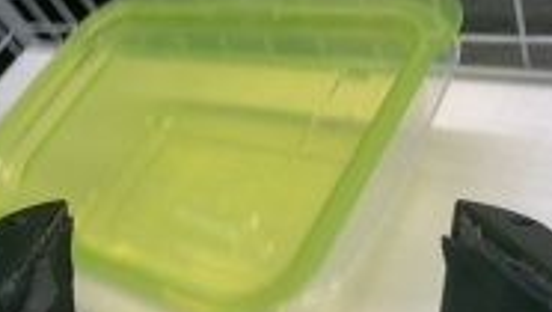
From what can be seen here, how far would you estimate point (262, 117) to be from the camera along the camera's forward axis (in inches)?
8.42

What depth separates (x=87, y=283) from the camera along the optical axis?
235 millimetres

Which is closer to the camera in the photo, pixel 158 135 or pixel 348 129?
pixel 348 129

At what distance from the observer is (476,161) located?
0.21 metres

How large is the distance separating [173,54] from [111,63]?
0.089 feet

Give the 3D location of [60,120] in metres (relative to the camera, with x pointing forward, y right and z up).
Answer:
(0.241, -0.082, 0.014)

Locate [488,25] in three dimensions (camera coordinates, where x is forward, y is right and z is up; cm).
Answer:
(156.2, 47.7, 29.4)

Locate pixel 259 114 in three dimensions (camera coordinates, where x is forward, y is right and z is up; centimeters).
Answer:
(21.6, -0.6, 1.3)

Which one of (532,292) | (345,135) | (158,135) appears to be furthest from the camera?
(158,135)

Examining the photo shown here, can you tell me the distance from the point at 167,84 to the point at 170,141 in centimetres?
2.8

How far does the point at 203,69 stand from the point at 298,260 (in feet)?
0.37

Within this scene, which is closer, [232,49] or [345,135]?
[345,135]

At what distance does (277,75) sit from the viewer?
22.3cm

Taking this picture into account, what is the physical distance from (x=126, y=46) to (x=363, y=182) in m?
0.14

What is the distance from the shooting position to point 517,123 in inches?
8.33

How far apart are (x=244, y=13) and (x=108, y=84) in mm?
65

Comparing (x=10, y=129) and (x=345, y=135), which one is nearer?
(x=345, y=135)

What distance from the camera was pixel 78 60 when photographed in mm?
252

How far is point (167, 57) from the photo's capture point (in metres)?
0.25

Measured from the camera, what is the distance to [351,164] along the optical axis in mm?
156

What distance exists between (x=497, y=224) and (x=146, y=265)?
0.319 feet

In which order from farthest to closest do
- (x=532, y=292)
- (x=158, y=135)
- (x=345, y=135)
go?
(x=158, y=135) > (x=345, y=135) > (x=532, y=292)

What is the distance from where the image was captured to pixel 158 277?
0.16 metres
